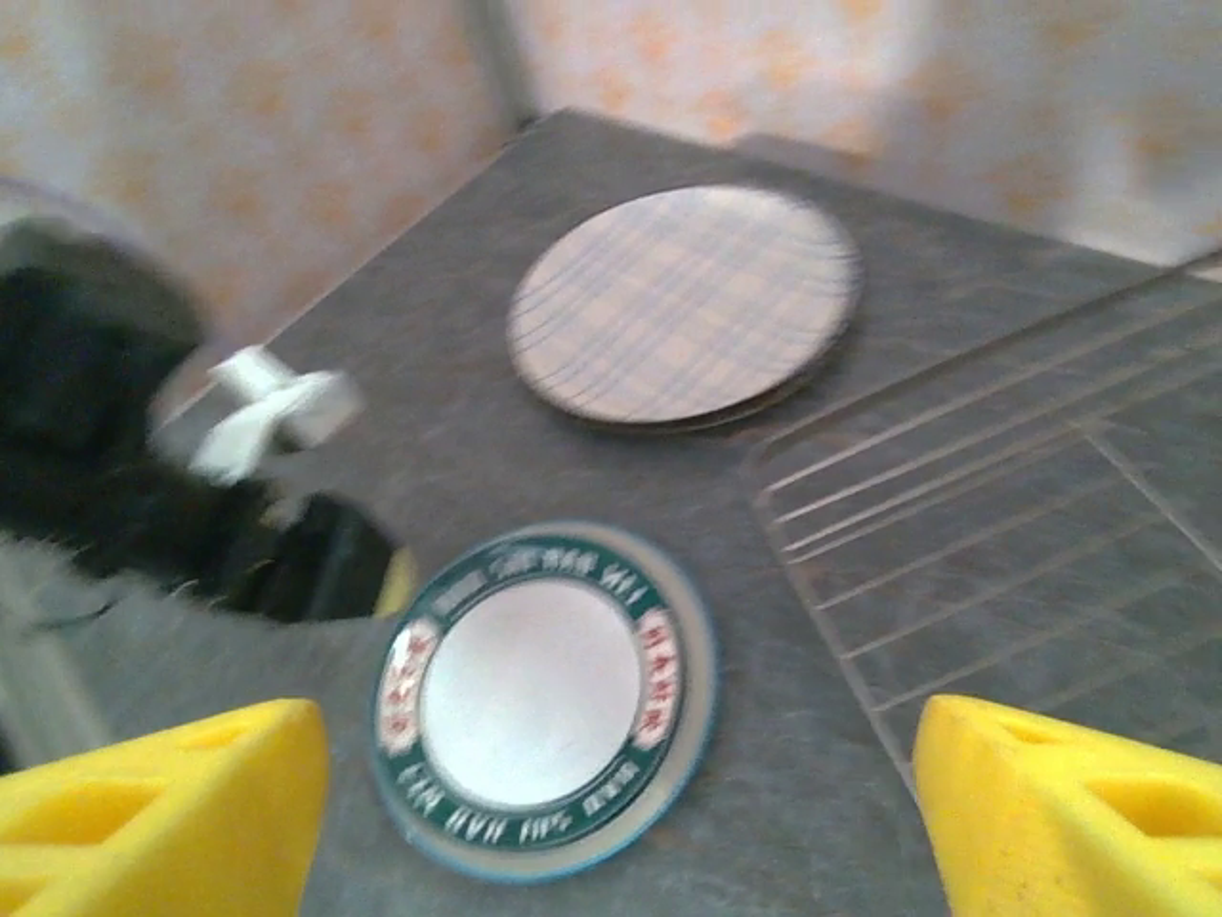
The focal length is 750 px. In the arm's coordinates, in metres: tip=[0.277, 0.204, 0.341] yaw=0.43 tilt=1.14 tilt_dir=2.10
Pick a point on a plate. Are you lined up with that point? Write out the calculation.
Plate: pixel (541, 717)
Spot straight below the gripper: below the image
Gap right in the image ~ -0.115 m
Gap up in the image ~ 0.116 m
Image right, in the arm's axes = (cos(yaw), sin(yaw)) = (cos(0.43), sin(0.43)) = (0.909, 0.417)
Image up, in the arm's axes = (-sin(yaw), cos(yaw)) = (-0.417, 0.909)
Move = gap right * image right + gap up * image up = -0.115 * (0.909, 0.417) + 0.116 * (-0.417, 0.909) = (-0.153, 0.057) m
New position = tip + move = (0.277, 0.204) + (-0.153, 0.057) = (0.124, 0.261) m
Distance to move = sqrt((-0.153)**2 + 0.057**2) = 0.163 m
Lined up (within 0.02 m)? 0.163 >= 0.02, so no
